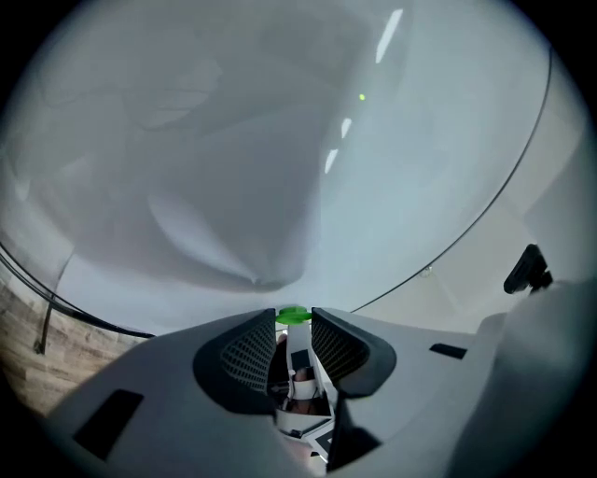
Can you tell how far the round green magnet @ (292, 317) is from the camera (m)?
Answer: Around 0.108 m
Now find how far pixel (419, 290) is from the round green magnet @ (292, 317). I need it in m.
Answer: Around 2.470 m
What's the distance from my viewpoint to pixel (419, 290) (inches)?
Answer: Around 64.5 in
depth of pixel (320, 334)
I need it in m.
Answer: Around 0.097 m
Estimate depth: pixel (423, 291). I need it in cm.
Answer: Around 158.8 cm
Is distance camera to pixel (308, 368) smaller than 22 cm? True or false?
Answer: True
